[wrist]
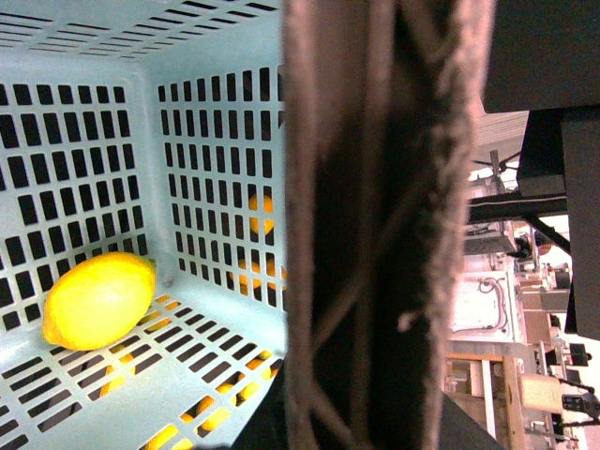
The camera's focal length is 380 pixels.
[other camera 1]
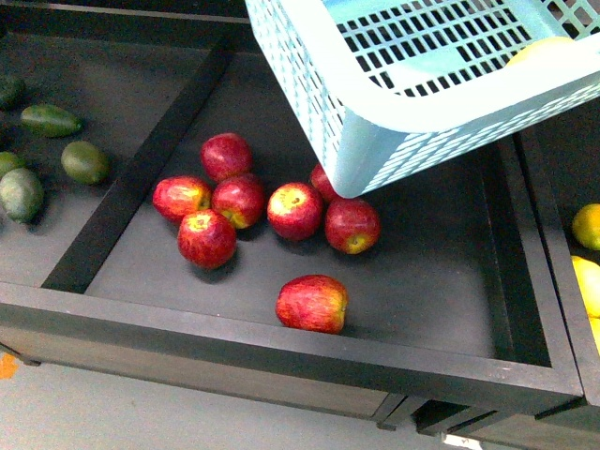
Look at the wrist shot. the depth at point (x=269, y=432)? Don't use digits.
Five centimetres
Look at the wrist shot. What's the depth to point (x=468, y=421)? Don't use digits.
Five centimetres
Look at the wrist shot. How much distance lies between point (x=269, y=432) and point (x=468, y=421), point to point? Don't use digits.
Three centimetres
